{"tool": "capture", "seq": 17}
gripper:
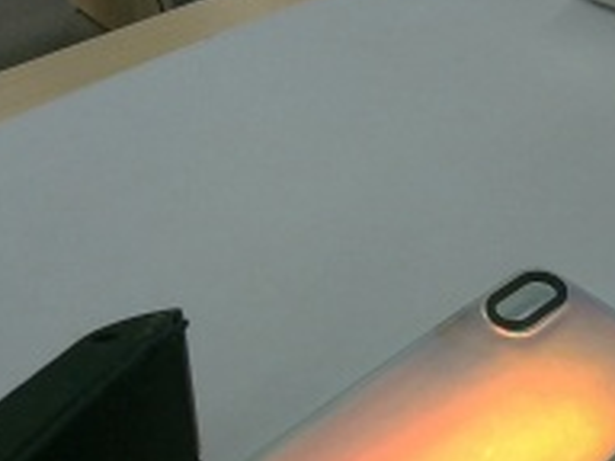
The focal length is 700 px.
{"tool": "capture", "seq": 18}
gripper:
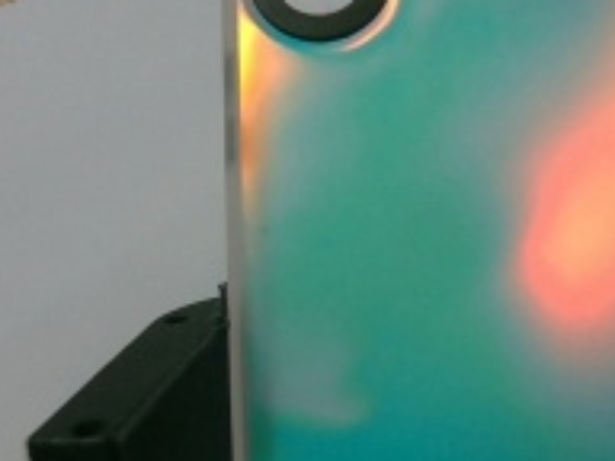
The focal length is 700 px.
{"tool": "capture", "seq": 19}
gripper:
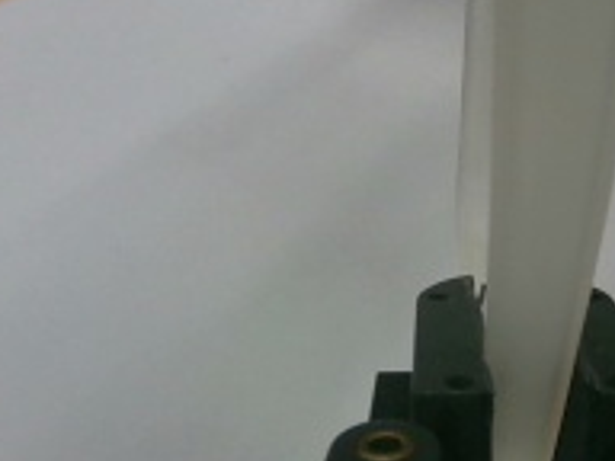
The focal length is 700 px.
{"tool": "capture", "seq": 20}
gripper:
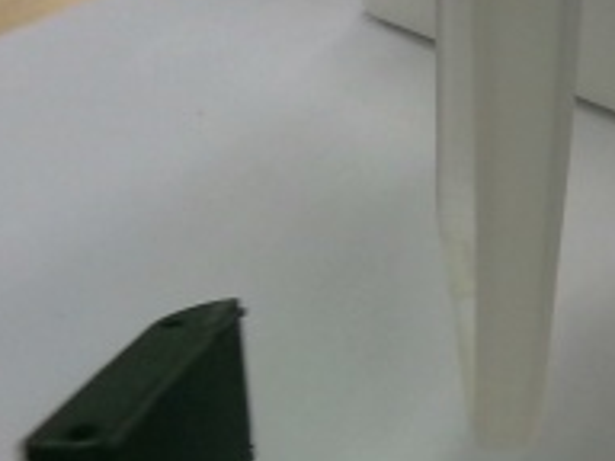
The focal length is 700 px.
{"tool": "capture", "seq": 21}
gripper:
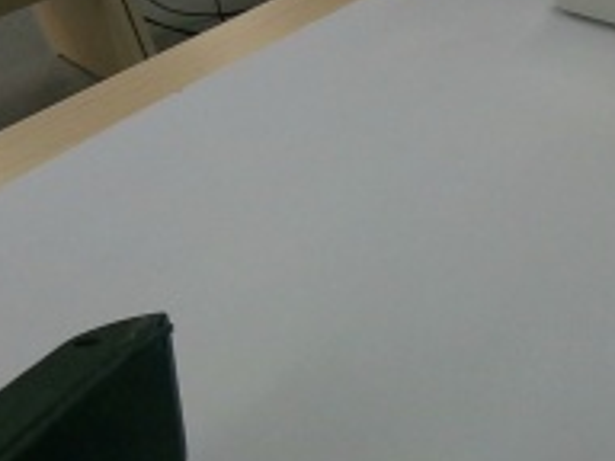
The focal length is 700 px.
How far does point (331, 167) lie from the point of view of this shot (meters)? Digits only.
0.340
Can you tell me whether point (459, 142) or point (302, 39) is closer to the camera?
point (459, 142)
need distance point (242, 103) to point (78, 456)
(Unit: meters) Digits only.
0.342
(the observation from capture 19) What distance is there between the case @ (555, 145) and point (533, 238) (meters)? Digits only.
0.011
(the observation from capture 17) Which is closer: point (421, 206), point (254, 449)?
point (254, 449)
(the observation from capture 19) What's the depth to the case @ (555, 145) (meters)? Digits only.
0.061
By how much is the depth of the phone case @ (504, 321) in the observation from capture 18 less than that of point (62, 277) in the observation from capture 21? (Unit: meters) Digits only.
0.241
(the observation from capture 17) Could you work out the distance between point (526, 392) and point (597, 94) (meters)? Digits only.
0.198
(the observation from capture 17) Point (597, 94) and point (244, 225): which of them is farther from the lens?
point (597, 94)
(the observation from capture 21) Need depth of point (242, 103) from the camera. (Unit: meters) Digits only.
0.404
